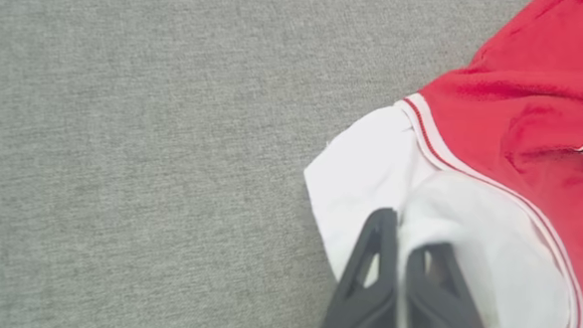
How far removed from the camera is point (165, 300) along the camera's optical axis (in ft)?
0.671

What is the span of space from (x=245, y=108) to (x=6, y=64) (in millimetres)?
103

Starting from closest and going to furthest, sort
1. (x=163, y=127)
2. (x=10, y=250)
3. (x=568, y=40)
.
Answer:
(x=10, y=250)
(x=163, y=127)
(x=568, y=40)

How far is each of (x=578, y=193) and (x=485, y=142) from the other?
0.063 m

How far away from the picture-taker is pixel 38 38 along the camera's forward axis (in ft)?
0.847

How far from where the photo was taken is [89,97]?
24.3 cm

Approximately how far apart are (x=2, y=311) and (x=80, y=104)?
89 mm

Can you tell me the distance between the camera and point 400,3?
0.926 feet

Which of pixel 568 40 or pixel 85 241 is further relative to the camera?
pixel 568 40

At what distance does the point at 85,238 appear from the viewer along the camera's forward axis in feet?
0.703

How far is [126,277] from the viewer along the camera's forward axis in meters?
0.208

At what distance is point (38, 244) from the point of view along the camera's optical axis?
21.3cm

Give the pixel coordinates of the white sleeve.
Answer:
[363,163]

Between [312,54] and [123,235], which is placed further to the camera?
[312,54]

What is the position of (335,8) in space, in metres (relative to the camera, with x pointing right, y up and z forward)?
(0.025, 0.087, 0.277)

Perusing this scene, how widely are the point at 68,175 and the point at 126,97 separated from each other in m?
0.043

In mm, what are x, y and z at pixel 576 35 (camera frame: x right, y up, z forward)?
(174, 82, 275)

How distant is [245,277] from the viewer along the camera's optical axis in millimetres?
209
